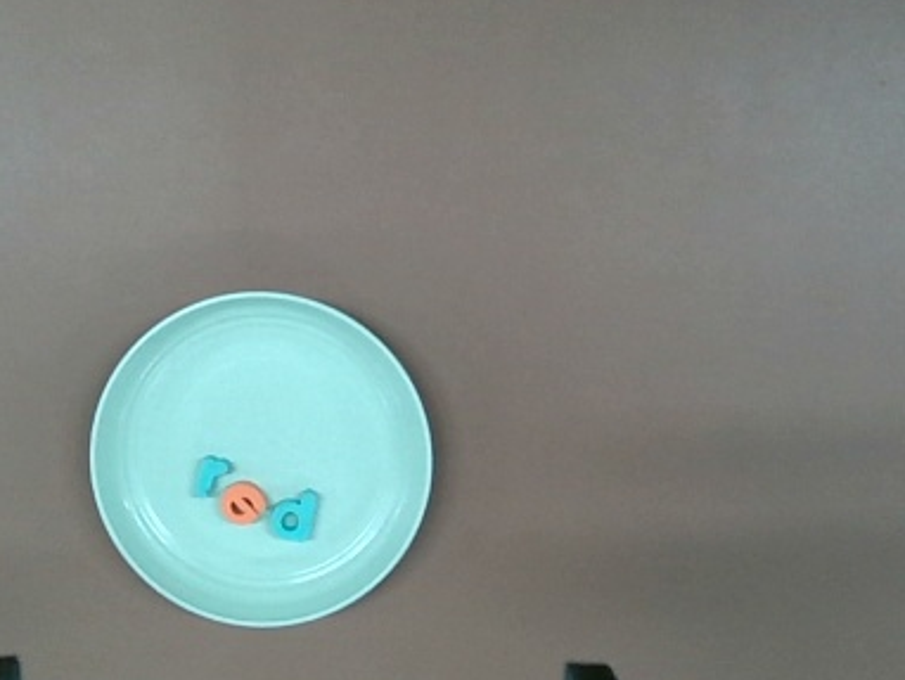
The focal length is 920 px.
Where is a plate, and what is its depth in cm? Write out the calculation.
Location: (268, 382)
Edges: (141, 339), (381, 578)
Size in the image = sqrt((381 - 141)**2 + (578 - 339)**2) = 339 px
Physical size ~ 19.9 cm
Depth = focal length * physical size / size in the image = 920 * 19.9 / 339 = 54.0 cm
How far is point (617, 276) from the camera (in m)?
0.543
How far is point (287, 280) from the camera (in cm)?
54.7
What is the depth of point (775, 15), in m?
0.524
